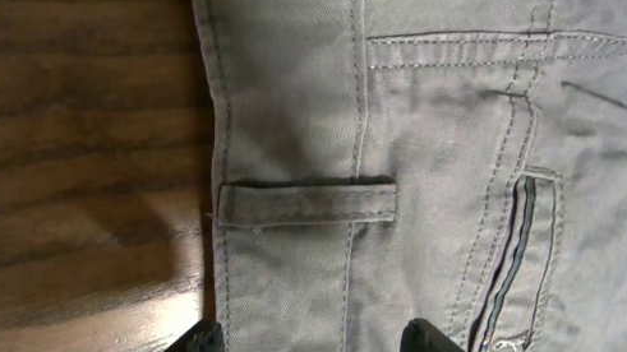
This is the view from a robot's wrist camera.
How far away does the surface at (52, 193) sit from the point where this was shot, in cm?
9.2 centimeters
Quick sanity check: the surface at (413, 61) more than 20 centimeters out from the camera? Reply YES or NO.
NO
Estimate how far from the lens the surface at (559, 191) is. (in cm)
15.0 centimeters
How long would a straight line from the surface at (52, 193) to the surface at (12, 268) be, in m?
0.019 meters
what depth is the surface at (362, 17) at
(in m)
0.113 meters
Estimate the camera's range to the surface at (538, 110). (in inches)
5.6 inches
